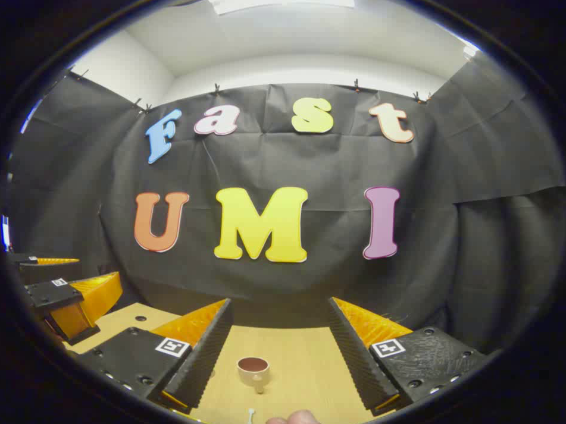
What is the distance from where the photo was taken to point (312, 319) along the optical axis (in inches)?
23.30

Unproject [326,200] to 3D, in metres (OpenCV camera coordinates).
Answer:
(0.148, -0.046, 0.657)

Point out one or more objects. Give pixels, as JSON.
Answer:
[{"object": "round cup", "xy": [253, 368]}]

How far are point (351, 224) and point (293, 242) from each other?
207 millimetres

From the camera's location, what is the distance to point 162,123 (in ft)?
2.598

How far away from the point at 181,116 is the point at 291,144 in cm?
63.6

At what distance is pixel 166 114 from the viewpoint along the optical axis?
0.804 m

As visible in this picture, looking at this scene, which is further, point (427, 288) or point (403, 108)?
point (403, 108)

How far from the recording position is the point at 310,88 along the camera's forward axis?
2.629 ft

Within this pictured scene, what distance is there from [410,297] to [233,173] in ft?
2.906

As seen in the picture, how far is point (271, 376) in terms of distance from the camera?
324 mm

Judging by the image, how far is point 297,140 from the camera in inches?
28.86

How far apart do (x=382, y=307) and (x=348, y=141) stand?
73.6 cm

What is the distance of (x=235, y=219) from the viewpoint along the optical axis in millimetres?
668

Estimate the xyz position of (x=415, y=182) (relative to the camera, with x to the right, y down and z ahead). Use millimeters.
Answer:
(517, -145, 641)

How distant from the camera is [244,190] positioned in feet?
2.275
